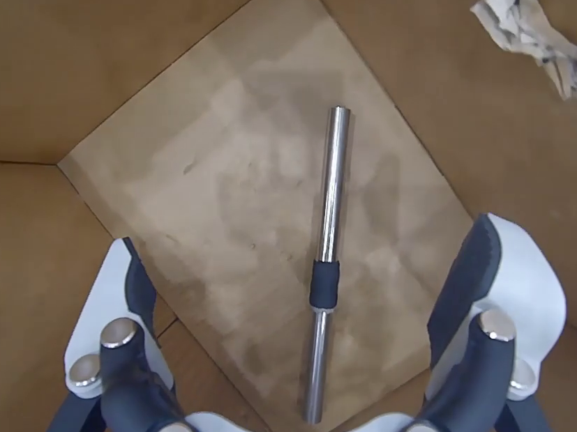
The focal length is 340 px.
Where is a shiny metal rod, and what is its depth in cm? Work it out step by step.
Location: (328, 228)
Edge pixels: (310, 423), (343, 106)
Size in the image = √((343 − 310)² + (423 − 106)²) = 319 px
Real size ≈ 23.4 cm
Distance from the camera = focal length × real size / size in the image = 340 × 23.4 / 319 = 24.9 cm
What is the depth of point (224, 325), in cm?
25.6
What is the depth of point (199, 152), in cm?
24.6
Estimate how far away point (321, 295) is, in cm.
24.0
